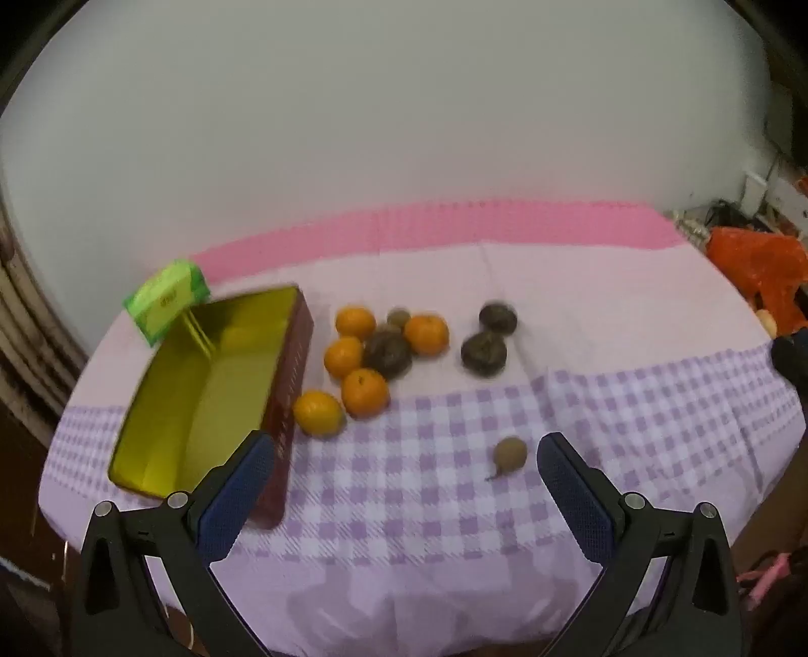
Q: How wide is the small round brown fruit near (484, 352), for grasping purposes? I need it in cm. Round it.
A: 4
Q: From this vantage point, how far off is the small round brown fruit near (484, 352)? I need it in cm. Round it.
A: 28
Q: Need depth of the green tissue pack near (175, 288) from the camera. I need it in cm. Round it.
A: 40
